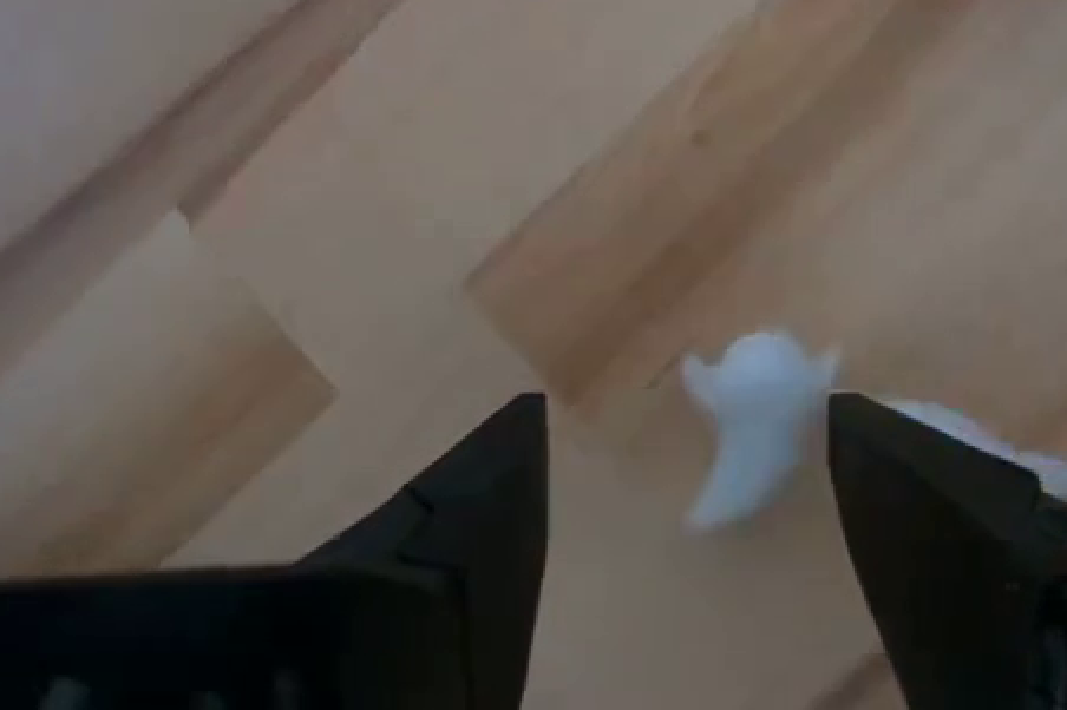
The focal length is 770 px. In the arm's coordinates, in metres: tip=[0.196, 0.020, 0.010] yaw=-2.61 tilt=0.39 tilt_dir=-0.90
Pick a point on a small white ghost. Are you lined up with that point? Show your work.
Small white ghost: pixel (761, 392)
Going straight down, the gripper lands at: (714, 407)
Offset right in the image ≈ 0.008 m
Offset up in the image ≈ 0.003 m
Image right, in the arm's axes = (cos(yaw), sin(yaw)) = (cos(-2.61), sin(-2.61)) = (-0.862, -0.507)
Image up, in the arm's axes = (-sin(yaw), cos(yaw)) = (0.507, -0.862)
Move = offset right × image right + offset up × image up = 0.008 × (-0.862, -0.507) + 0.003 × (0.507, -0.862) = (-0.005, -0.007) m
Goal = tip + move = (0.196, 0.020) + (-0.005, -0.007) = (0.191, 0.013) m
Length of the move = √((-0.005)² + (-0.007)²) = 0.009 m
Lined up (within 0.02 m)? 0.009 < 0.02, so yes
